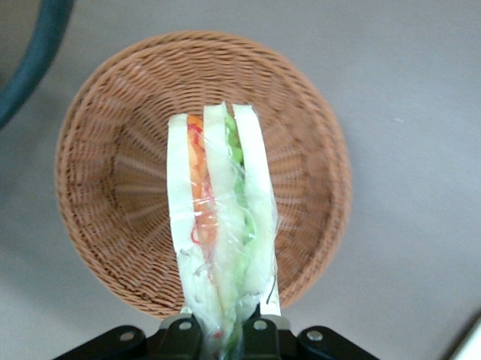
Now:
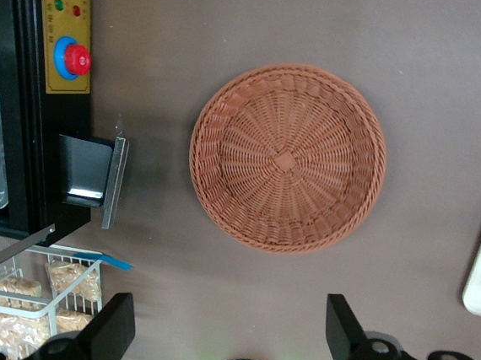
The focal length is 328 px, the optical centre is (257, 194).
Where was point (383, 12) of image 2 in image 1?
[400, 30]
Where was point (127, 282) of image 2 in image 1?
out of view
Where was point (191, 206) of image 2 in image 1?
[57, 203]
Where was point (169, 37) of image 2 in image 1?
out of view
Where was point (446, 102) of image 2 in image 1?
[443, 181]
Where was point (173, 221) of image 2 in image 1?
[23, 214]
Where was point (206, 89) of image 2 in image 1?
[129, 45]
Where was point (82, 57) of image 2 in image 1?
out of view
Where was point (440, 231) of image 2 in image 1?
[382, 351]
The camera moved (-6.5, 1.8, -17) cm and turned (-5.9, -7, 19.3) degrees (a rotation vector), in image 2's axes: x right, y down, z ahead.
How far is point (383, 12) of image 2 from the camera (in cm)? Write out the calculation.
In image 1: (400, 30)
Lens distortion: small
With the camera's turn undone = (400, 30) rotated by (5.9, 7, -19.3) degrees = (384, -76)
Disparity in y = -76 - 12 = -88 px
Pixels from centre = -76 - 194 = -270 px
Depth = (focal length · move down - pixels from centre · move ahead) / disparity = (328 · 1.8 - (-270) · (-17)) / (-88) = (590.4 - 4590) / (-88) = -3999.6 / (-88) = 45.4 cm
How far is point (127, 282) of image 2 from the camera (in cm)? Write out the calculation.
In image 1: out of view, so can't triangulate
Estimated depth ≈ 67.3 cm
